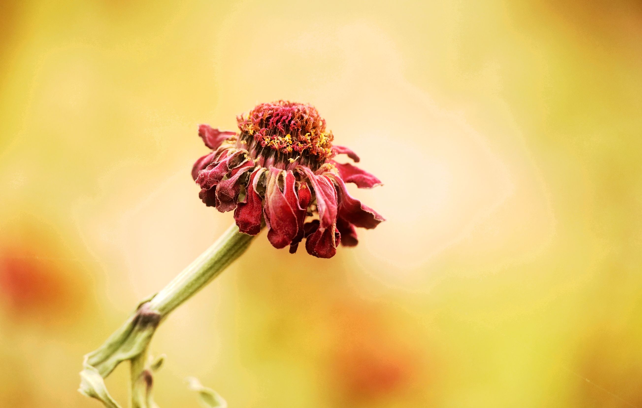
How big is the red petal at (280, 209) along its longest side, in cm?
1.7

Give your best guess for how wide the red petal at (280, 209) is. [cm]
0.7

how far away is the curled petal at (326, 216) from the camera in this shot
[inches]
3.9

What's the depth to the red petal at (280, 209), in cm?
9.9

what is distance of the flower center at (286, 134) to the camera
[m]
0.111

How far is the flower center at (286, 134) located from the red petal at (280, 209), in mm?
22

